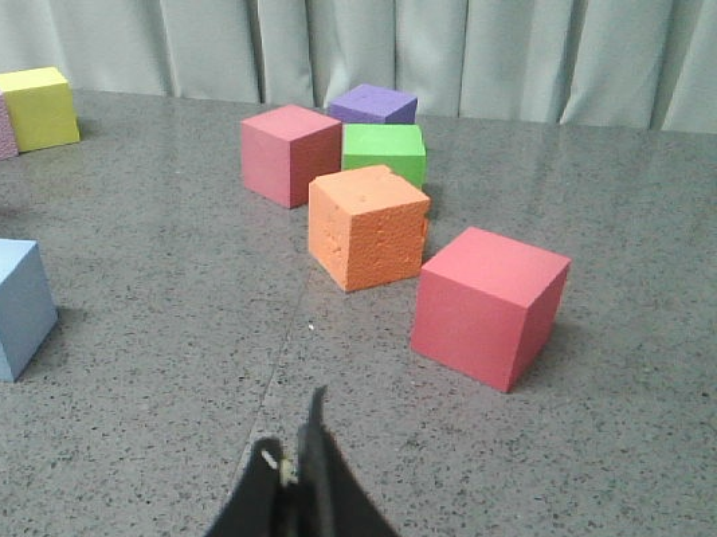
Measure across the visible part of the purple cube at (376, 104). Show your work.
Physical size ≈ 7.8 cm
Edges: (329, 103), (416, 105)
Size in the image = √((416 - 329)² + (105 - 103)²) = 87 px
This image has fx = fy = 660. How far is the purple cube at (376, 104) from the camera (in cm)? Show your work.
Depth = focal length · physical size / size in the image = 660 · 7.8 / 87 = 59.2 cm
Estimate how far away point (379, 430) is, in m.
0.350
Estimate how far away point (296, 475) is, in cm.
10.0
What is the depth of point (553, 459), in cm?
33.2
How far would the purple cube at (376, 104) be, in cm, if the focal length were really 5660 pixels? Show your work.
Depth = focal length · physical size / size in the image = 5660 · 7.8 / 87 = 507.4 cm
